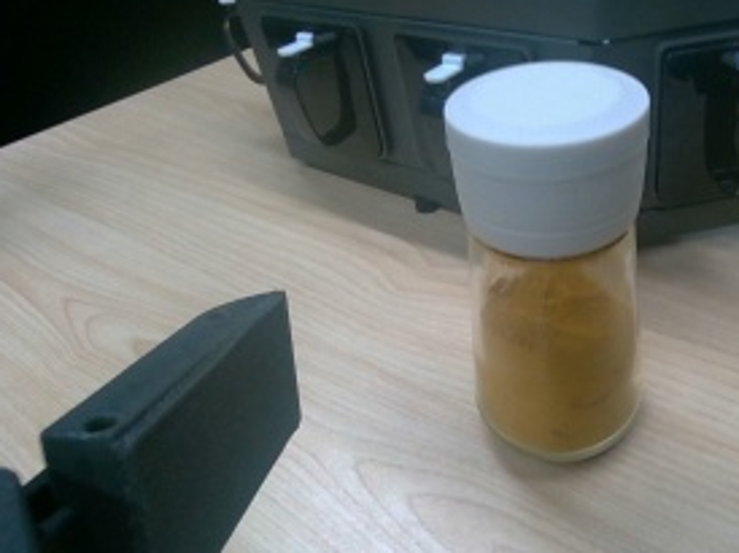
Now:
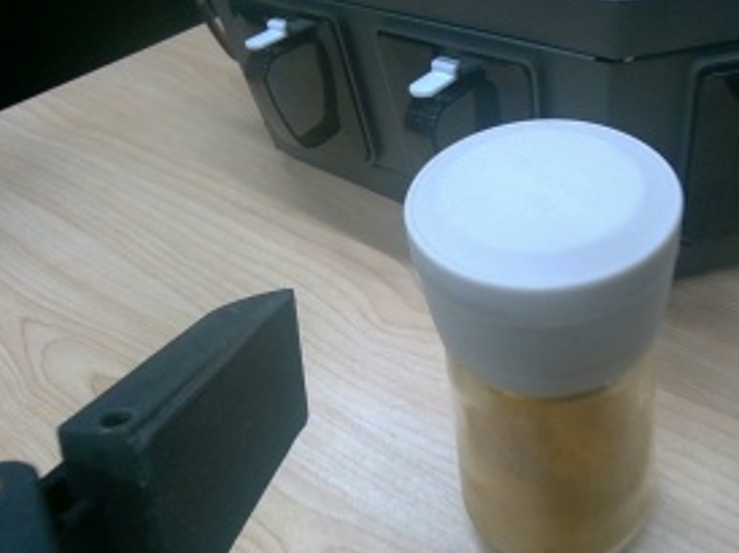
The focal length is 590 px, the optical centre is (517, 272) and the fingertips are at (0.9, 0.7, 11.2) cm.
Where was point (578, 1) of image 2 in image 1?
out of view
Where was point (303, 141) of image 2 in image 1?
[323, 140]
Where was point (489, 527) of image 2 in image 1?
[501, 415]
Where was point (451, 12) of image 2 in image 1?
[459, 13]
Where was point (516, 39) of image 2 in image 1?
[513, 32]
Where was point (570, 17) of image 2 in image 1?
[558, 8]
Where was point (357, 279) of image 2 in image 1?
[372, 257]
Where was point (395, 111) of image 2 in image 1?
[406, 107]
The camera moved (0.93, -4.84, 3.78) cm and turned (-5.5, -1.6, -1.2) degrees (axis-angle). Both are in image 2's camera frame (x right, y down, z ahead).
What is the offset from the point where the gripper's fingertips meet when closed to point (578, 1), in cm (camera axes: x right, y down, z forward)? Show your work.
Match in image 1: out of view, so can't triangulate
Estimated depth ~ 19.7 cm
Right of the camera = (x - centre x) * depth / focal length = (578 - 517) * 19.7 / 590 = 2.0 cm
Down from the camera = (y - centre y) * depth / focal length = (1 - 272) * 19.7 / 590 = -9.0 cm
Offset = (right, down, depth) - fingertips = (2.0, -9.0, 19.7) - (0.9, 0.7, 11.2) = (1.1, -9.7, 8.5) cm
Between the fingers? no
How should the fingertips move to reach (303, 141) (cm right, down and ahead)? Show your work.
Match in image 1: (323, 140)
Lens distortion: small
With the camera's turn undone = (323, 140) rotated by (5.5, 1.6, 1.2) degrees = (340, 77)
Parallax in y = 77 - 141 = -64 px
Pixels from centre = 77 - 272 = -195 px
Depth = (focal length * move down - pixels from centre * move ahead) / parallax = (590 * (-4.84) - (-195) * 3.78) / (-64) = (-2855.6 - (-737.1)) / (-64) = -2118.5 / (-64) = 33.1 cm
Right of the camera = (x - centre x) * depth / focal length = (303 - 517) * 33.1 / 590 = -12.0 cm
Down from the camera = (y - centre y) * depth / focal length = (141 - 272) * 33.1 / 590 = -7.3 cm
Offset = (right, down, depth) - fingertips = (-12.0, -7.3, 33.1) - (0.9, 0.7, 11.2) = (-12.9, -8.0, 21.9) cm
Between the fingers? no
